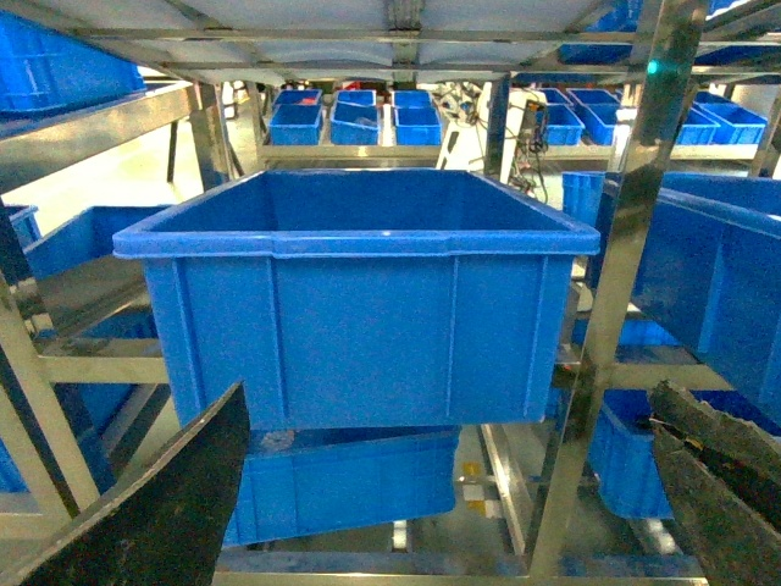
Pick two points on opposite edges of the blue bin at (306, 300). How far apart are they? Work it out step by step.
True span ≈ 30.6 cm
Opposite edges: (153, 305), (565, 292)
Apparent span = sqrt((565 - 153)^2 + (305 - 292)^2) = 412 px
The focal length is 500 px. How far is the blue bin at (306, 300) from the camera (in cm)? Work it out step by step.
Depth = focal length * true span / apparent span = 500 * 30.6 / 412 = 37.1 cm
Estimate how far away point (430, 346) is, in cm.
38.4
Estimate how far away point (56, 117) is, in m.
0.68
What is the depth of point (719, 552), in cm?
8.2
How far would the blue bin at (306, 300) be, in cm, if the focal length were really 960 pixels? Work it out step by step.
Depth = focal length * true span / apparent span = 960 * 30.6 / 412 = 71.3 cm
